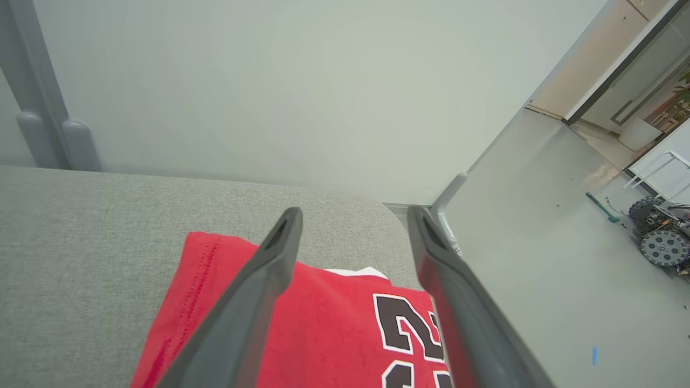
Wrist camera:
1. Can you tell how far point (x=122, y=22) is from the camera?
around 376mm
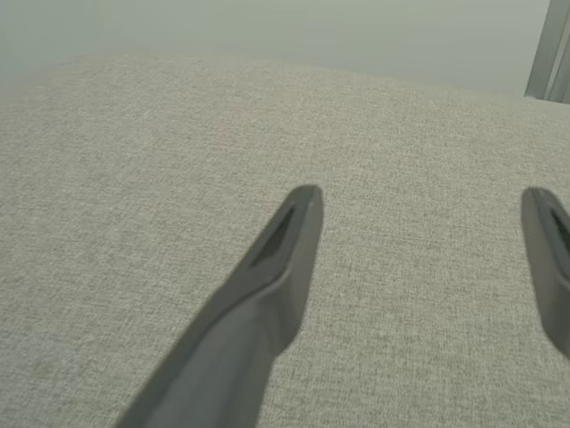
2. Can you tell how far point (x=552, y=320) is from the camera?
around 78mm
